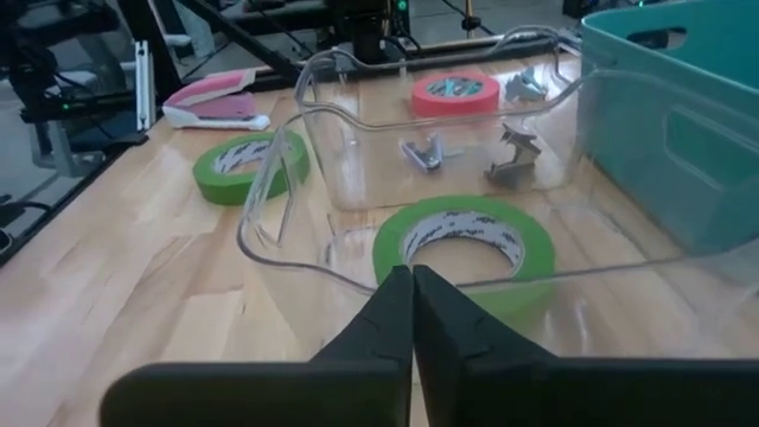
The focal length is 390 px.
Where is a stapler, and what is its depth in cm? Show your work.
Pixel: (211, 104)
Edge pixels: (216, 74), (216, 128)
Size in the image = 128 - 74 = 54 px
True size ≈ 7.6 cm
Distance = focal length * true size / size in the image = 390 * 7.6 / 54 = 54.9 cm
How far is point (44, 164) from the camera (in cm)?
136.8
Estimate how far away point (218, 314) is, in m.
0.273
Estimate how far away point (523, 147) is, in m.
0.348
